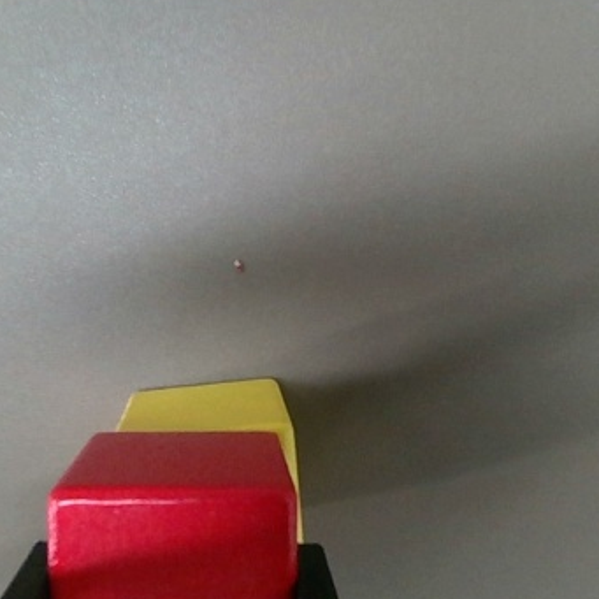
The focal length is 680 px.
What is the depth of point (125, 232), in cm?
22.0
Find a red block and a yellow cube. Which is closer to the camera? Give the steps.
Red block: pixel (173, 524), depth ≈ 13.5 cm
Yellow cube: pixel (227, 406), depth ≈ 20.7 cm
Comparison: 13.5 < 20.7
Closer: red block
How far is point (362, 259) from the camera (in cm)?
22.2
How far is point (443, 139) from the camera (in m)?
0.215
